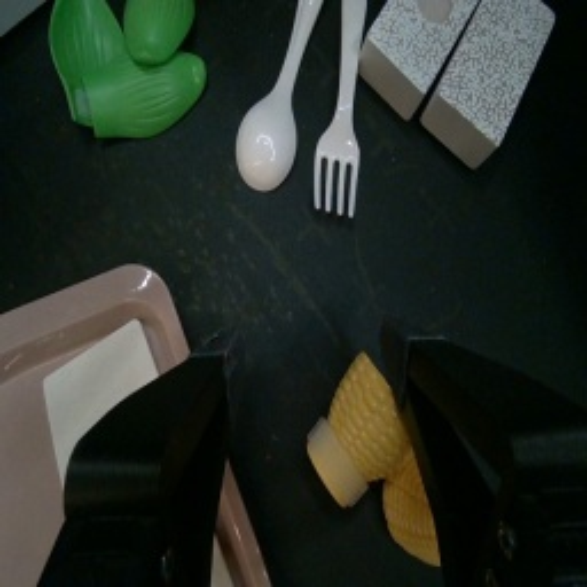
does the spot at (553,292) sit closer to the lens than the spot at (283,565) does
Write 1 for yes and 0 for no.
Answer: 0
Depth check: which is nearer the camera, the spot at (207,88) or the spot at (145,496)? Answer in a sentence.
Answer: In the depth comparison of the spot at (207,88) and the spot at (145,496), the closer one is the spot at (145,496).
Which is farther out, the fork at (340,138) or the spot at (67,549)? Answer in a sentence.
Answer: Ranking the fork at (340,138) and the spot at (67,549) by depth, the farther comes out as the fork at (340,138).
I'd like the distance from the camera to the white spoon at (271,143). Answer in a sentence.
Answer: The distance from the camera to the white spoon at (271,143) is 18.6 centimetres.
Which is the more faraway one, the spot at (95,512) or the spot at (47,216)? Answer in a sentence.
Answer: Of the spot at (95,512) and the spot at (47,216), the more remote from the camera is the spot at (47,216).
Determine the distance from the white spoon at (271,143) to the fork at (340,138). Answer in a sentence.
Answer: The actual distance between the white spoon at (271,143) and the fork at (340,138) is close to 3.8 centimetres.
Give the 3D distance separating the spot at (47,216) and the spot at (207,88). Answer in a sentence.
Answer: The estimated distance from the spot at (207,88) to the spot at (47,216) is 9.9 centimetres.
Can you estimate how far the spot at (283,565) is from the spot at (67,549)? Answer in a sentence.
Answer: The distance separating the spot at (67,549) and the spot at (283,565) is roughly 11.9 centimetres.
